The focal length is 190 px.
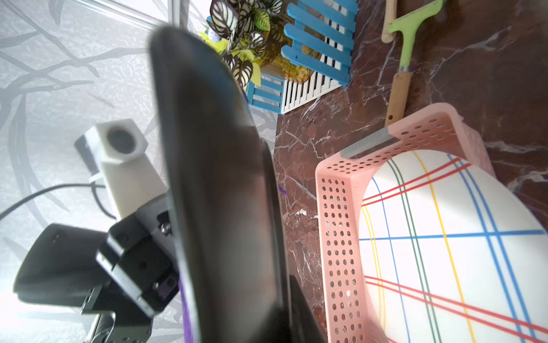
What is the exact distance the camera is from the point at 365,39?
396 millimetres

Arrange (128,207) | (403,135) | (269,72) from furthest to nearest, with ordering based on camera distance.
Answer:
(269,72)
(403,135)
(128,207)

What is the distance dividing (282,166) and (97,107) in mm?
588

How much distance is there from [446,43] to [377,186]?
0.206m

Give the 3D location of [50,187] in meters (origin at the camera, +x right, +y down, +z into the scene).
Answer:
(-0.600, 0.039, 0.529)

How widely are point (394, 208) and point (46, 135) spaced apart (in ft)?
2.764

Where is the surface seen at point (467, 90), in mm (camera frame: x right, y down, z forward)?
(251, -97, 242)

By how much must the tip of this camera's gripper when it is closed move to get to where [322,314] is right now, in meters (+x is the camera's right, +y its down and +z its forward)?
(0.114, 0.237, 0.324)

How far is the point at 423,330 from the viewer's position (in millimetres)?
220

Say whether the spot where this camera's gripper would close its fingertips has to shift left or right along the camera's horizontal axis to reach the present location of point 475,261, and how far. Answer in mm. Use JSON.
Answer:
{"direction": "right", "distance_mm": 175}

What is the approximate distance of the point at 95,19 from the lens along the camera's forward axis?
22.23 inches

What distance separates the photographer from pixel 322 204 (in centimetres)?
34.6

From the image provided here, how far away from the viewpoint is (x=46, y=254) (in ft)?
0.532

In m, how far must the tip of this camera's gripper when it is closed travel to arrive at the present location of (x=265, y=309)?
0.033

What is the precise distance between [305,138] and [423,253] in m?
0.379

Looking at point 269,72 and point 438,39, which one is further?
point 269,72

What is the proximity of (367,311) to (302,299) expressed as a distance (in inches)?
13.15

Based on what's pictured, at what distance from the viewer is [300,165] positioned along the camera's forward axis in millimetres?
559

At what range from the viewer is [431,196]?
8.22 inches

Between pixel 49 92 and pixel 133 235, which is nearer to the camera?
pixel 133 235

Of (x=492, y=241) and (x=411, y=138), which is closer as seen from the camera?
(x=492, y=241)

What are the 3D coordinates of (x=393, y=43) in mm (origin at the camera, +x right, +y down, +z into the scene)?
(222, -212, 339)

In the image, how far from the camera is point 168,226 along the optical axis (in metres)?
0.143

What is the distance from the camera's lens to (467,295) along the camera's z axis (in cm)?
17.3

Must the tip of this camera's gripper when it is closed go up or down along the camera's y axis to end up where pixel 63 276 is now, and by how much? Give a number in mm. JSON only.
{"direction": "down", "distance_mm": 32}

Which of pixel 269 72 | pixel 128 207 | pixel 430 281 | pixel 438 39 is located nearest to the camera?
pixel 128 207

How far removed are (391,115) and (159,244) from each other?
350 mm
